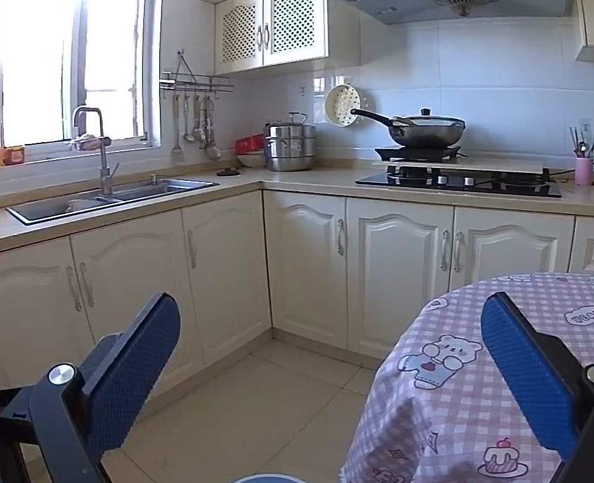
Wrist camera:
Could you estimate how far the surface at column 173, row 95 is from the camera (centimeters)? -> 177.5 cm
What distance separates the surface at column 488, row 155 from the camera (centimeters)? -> 151.0 cm
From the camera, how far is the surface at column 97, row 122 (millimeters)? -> 1440 mm
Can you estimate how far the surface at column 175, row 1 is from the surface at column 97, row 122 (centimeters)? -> 79.3 cm
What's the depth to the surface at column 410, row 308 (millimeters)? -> 1339 mm
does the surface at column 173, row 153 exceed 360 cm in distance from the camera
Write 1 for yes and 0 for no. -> 0
